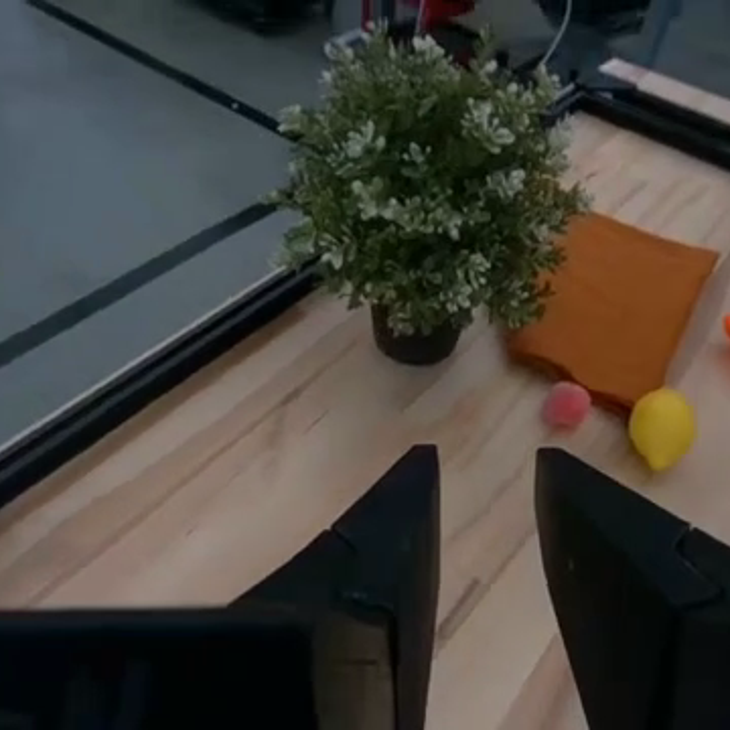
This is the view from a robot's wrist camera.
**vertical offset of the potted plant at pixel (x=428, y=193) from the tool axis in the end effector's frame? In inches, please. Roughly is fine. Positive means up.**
1

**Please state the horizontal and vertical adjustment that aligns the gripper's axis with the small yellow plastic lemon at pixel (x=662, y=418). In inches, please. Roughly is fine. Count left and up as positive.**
[-6, -5]

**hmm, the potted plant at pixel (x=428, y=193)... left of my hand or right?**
left

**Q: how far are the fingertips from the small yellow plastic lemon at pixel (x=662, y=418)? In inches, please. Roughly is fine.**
14

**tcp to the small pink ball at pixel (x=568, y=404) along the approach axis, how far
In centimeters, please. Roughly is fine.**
33

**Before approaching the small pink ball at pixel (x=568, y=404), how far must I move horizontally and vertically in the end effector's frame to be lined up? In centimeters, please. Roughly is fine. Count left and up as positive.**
[-8, -12]

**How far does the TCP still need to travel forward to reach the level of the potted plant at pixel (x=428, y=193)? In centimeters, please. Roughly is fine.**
27

